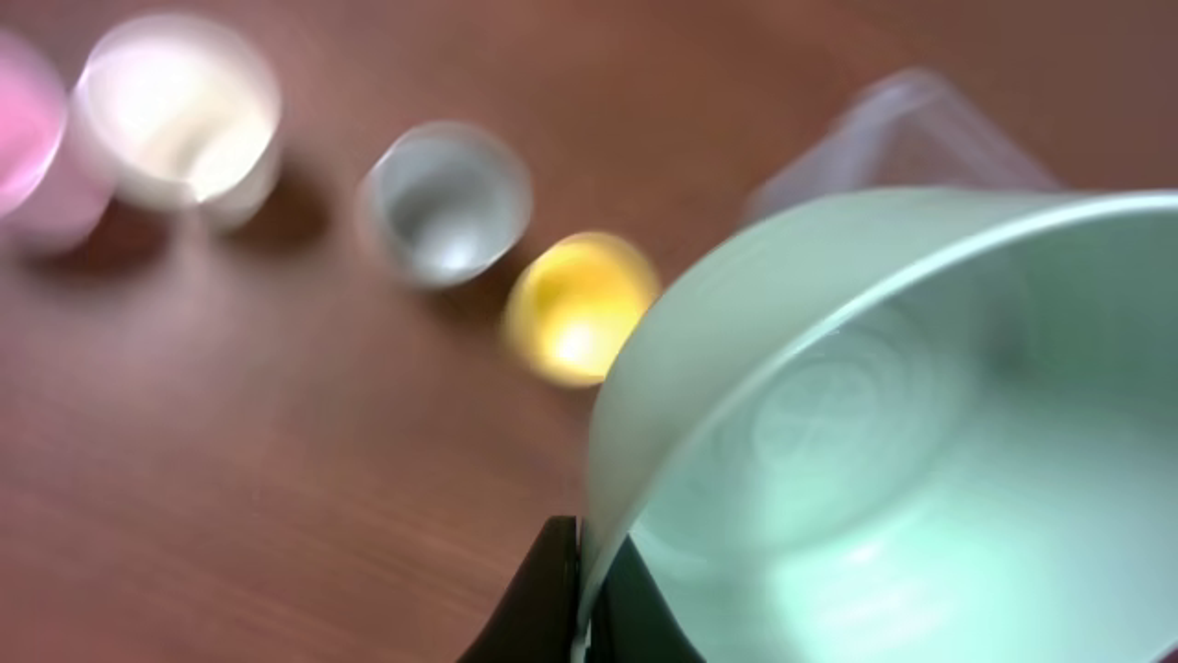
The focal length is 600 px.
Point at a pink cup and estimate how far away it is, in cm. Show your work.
Pixel: (56, 183)
Endpoints: (56, 72), (56, 251)
Span in the image = 251 - 72 = 179 px
Physical span ≈ 9.9 cm
Distance from the camera = focal length × physical span / span in the image = 600 × 9.9 / 179 = 33.2 cm
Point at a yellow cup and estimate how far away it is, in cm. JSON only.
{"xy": [586, 288], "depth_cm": 38.7}
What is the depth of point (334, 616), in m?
0.341
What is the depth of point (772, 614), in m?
0.132
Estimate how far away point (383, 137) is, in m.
0.382
